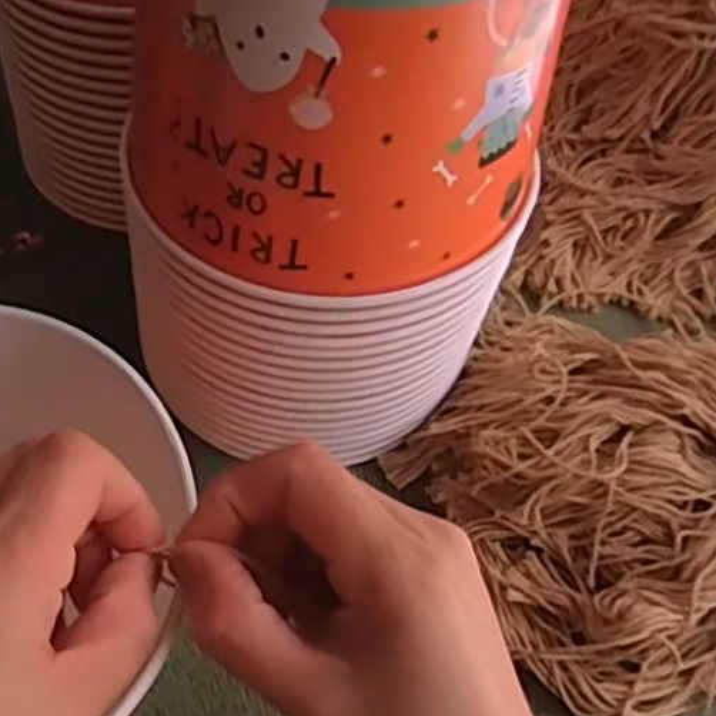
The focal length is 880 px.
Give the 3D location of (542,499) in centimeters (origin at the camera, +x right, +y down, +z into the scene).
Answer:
(7.6, 6.1, 39.9)

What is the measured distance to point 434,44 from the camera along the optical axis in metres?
0.255

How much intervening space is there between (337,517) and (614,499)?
0.207m

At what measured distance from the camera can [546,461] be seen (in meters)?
0.394

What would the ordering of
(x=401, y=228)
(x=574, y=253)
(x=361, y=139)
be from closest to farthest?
(x=361, y=139)
(x=401, y=228)
(x=574, y=253)

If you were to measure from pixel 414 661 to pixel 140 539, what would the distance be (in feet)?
0.257

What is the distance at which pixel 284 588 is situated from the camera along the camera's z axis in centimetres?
24.5

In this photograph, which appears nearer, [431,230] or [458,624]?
[458,624]

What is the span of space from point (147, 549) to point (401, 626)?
7.1 cm

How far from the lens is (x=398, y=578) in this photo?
0.223 meters

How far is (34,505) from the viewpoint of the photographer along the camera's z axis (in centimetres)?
19.6

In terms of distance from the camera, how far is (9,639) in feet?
0.591

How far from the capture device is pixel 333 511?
22.8 centimetres

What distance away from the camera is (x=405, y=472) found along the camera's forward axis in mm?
424

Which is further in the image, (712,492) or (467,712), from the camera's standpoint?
(712,492)

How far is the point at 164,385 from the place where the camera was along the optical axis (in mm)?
421

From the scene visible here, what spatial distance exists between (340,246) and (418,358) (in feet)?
0.281

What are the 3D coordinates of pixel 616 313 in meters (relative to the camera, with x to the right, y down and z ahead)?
(0.135, -0.023, 0.509)

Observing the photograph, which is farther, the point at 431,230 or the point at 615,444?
the point at 615,444

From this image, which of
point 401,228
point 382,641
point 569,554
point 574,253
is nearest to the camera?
point 382,641

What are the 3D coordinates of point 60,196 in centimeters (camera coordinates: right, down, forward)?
(-17.2, -9.4, 49.3)

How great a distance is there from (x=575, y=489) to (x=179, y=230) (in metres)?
0.204

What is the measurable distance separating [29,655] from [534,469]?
25.8 cm
